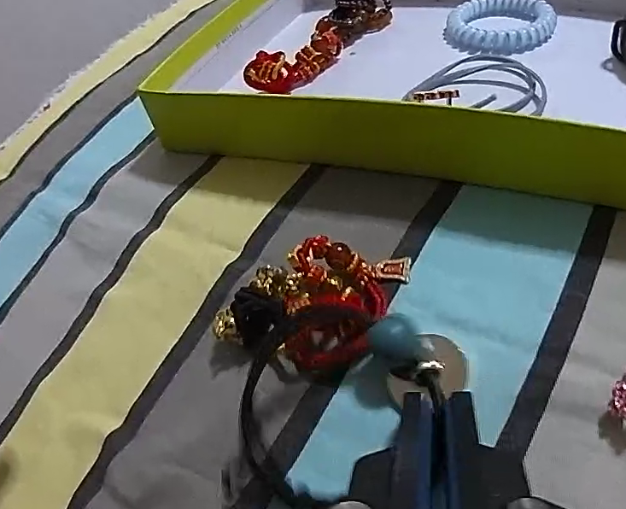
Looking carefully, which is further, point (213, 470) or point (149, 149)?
point (149, 149)

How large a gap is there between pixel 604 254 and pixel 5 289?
241 millimetres

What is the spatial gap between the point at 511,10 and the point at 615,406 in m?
0.208

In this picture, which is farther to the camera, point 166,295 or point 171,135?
point 171,135

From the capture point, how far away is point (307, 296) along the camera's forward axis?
5.59 inches

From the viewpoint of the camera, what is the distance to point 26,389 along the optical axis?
171 millimetres

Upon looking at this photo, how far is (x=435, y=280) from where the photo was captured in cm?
14.8

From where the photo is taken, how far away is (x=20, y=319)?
0.197 metres

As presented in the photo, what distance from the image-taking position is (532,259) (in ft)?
0.468

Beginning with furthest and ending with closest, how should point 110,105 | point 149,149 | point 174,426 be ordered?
point 110,105, point 149,149, point 174,426

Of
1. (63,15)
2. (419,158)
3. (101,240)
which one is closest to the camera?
(419,158)

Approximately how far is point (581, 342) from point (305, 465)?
7.8 cm

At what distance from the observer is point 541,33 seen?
20.7 centimetres

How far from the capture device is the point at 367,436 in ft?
0.408

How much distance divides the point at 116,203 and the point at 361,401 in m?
0.148

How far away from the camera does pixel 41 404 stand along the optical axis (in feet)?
0.539

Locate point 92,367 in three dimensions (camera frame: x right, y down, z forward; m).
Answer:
(-0.078, 0.037, 0.168)

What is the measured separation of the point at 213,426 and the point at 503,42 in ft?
0.627

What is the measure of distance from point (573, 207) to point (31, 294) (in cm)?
21.4

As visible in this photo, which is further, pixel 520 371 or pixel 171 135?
pixel 171 135

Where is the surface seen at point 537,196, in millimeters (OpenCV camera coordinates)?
(71, -19, 157)

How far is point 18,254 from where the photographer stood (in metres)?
0.226

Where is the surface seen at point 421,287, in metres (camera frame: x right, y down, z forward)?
(0.031, 0.009, 0.148)
